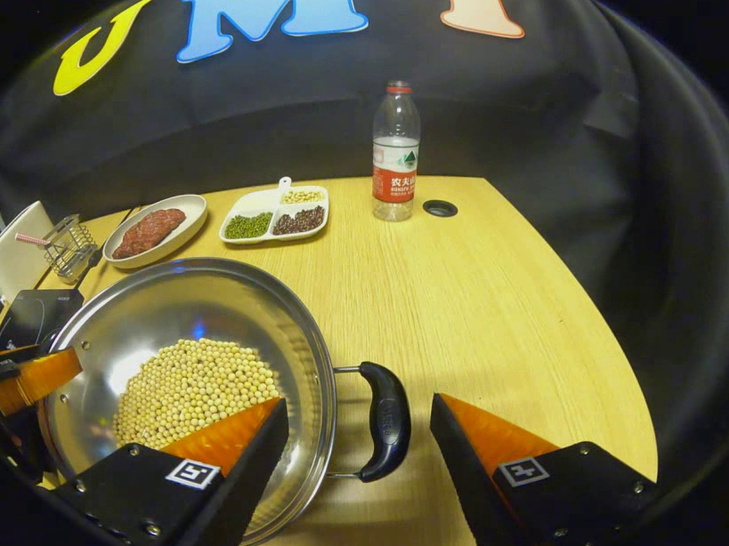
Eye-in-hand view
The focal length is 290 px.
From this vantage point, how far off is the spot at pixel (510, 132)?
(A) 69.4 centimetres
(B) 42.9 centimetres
B

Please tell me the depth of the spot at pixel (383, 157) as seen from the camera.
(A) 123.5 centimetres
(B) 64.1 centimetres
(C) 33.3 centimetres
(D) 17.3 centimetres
C

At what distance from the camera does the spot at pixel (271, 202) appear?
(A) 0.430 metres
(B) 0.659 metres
A

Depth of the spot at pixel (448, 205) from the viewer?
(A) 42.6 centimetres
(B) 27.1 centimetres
A

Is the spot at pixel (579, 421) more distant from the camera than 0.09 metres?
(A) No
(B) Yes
B

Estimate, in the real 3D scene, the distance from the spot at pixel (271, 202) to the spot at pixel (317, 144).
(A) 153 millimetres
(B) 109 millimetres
A

